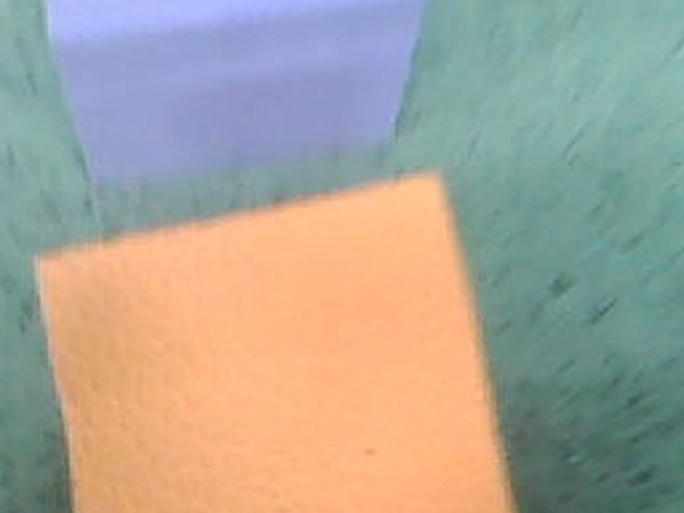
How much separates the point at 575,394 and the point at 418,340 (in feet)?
0.236

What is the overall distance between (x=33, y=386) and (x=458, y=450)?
94 mm

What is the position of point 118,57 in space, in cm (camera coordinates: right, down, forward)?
(-3.6, -3.2, 20.8)

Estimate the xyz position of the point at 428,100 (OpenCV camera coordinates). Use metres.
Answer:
(0.018, -0.032, 0.267)

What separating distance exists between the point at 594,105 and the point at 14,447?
0.130m

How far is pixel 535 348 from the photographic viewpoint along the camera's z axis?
252mm

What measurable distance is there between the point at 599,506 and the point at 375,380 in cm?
7.7

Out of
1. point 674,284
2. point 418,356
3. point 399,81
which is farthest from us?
point 674,284

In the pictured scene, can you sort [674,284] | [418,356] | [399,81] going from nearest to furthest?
[418,356] < [399,81] < [674,284]

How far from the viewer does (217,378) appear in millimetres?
184

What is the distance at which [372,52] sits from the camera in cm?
22.3

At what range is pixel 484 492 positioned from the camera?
18.1 cm

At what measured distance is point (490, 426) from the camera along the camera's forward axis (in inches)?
7.23

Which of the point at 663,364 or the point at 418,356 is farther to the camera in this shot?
the point at 663,364

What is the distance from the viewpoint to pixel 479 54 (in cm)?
27.0

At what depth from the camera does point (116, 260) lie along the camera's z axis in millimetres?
189

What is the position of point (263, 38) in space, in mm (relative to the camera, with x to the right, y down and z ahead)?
(-13, -35, 211)

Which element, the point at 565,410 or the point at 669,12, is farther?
the point at 669,12

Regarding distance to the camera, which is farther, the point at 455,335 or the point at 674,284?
the point at 674,284

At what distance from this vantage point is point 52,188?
10.10 inches

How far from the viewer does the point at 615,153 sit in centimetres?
26.5

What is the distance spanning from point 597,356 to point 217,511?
98mm

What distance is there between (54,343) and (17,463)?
0.062 meters
